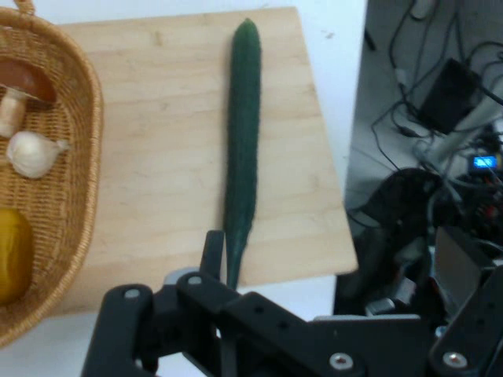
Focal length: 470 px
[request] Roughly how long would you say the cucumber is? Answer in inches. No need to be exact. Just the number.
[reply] 13
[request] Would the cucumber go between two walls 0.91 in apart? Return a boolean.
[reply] false
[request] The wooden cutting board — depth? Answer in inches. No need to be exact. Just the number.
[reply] 22
